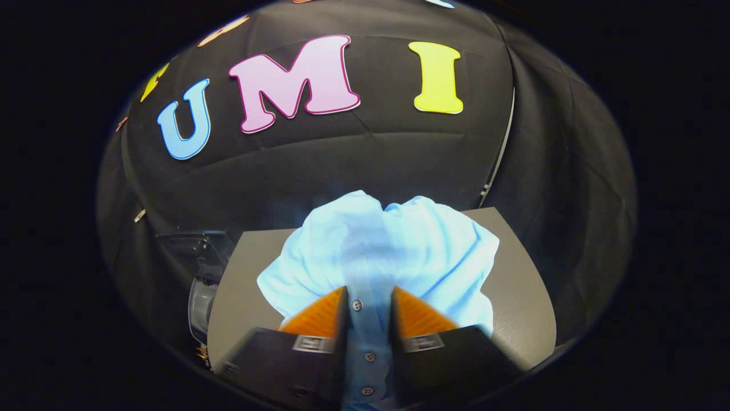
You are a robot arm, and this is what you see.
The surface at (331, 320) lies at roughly 9.1cm from the camera.
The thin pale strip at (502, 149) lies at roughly 51.6cm from the camera.
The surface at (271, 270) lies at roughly 15.4cm from the camera.
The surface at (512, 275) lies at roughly 13.9cm from the camera.
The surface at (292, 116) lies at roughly 40.8cm from the camera.
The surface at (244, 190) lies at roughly 53.7cm from the camera.
